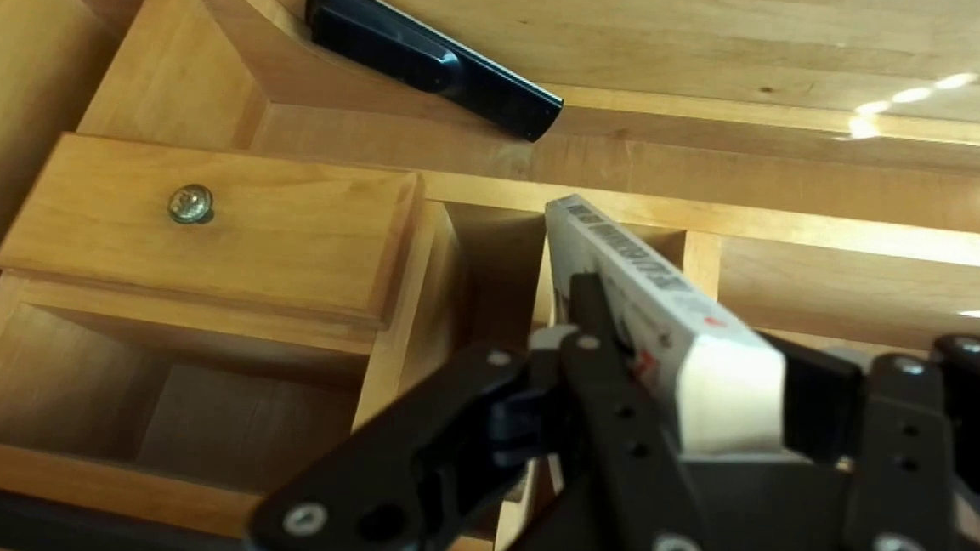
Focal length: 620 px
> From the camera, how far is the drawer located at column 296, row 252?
Approx. 31.0 centimeters.
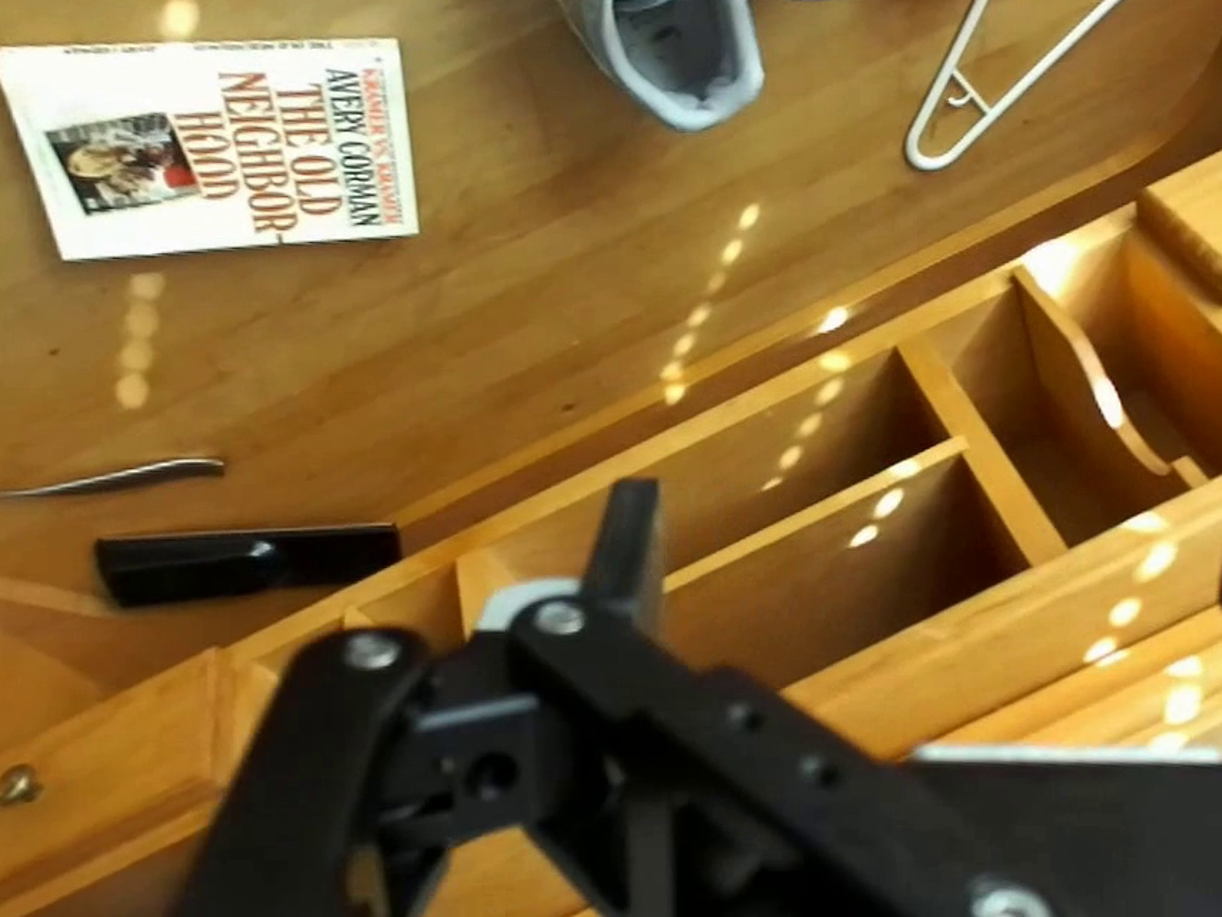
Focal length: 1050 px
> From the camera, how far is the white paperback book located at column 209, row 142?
Approx. 53.4 centimeters.
